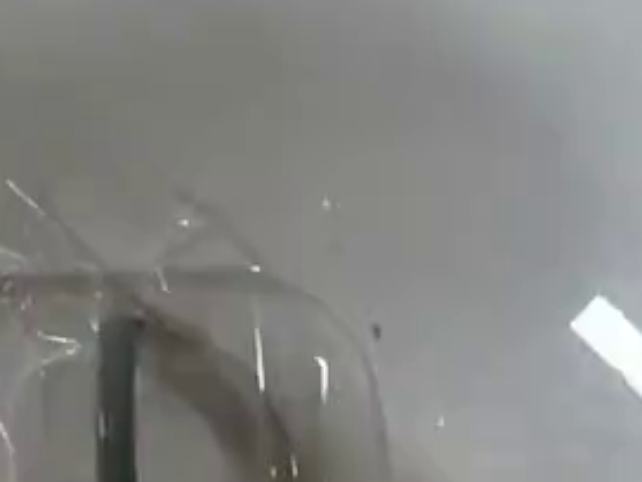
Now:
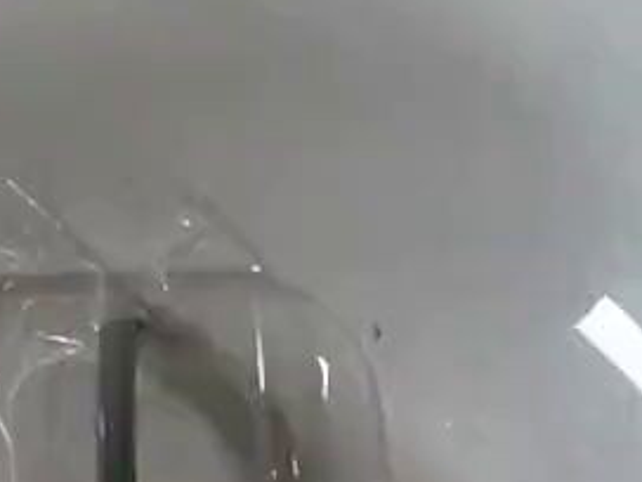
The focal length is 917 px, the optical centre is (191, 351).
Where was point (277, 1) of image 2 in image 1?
[274, 9]
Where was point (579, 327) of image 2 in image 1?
[574, 327]
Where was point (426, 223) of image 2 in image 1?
[421, 228]
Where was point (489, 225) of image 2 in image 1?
[484, 231]
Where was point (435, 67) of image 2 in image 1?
[430, 75]
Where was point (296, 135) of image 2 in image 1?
[293, 142]
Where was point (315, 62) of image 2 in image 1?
[312, 70]
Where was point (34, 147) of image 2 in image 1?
[34, 154]
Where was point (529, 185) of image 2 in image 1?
[523, 191]
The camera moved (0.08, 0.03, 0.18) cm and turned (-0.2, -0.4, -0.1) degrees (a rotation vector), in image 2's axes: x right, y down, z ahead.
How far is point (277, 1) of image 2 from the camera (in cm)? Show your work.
Match in image 1: (274, 9)
Lens distortion: small
Without the rotation = (274, 9) rotated by (0.2, 0.4, 0.1) degrees = (281, 5)
Shift in x = 281 − 277 = 4 px, too small to triangulate
Estimated depth ≈ 15.3 cm
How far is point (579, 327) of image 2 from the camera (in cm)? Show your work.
Match in image 1: (574, 327)
Lens distortion: small
Without the rotation = (574, 327) rotated by (0.2, 0.4, 0.1) degrees = (582, 324)
Shift in x = 582 − 579 = 3 px, too small to triangulate
Estimated depth ≈ 15.9 cm
